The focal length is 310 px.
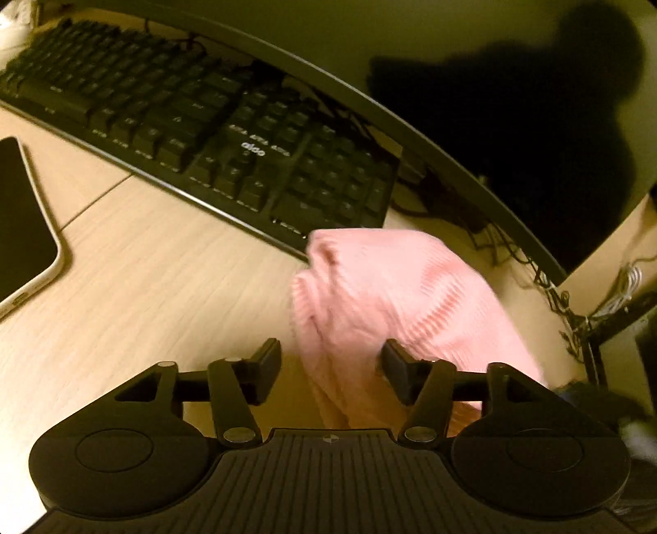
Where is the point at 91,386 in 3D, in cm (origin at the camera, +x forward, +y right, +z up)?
(11.2, -11.8, -5.5)

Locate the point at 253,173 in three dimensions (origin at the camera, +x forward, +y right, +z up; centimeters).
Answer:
(21.1, -5.5, 7.4)

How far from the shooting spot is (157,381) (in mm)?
83

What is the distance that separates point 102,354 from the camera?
12.4 centimetres

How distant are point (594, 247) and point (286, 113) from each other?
321 millimetres

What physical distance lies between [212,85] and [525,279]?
542mm

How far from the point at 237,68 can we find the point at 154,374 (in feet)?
0.873

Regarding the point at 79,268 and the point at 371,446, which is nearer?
the point at 371,446

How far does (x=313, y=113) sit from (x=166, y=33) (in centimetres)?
19.7

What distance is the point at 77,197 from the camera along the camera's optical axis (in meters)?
0.156

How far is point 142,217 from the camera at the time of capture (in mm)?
179

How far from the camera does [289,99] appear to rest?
0.241m

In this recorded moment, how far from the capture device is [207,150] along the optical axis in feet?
0.656

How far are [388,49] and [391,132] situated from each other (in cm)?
6.8

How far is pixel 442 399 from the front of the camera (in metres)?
0.077

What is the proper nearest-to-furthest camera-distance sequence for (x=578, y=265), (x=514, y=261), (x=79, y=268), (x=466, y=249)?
1. (x=79, y=268)
2. (x=578, y=265)
3. (x=466, y=249)
4. (x=514, y=261)

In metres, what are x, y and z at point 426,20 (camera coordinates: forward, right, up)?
(0.157, 0.070, 0.184)

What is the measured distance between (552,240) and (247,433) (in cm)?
29.5

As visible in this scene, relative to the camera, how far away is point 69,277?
131mm

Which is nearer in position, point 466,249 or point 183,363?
point 183,363

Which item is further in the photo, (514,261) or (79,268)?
(514,261)

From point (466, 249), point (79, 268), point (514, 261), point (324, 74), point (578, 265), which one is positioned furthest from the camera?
point (514, 261)

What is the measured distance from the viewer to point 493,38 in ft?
0.497
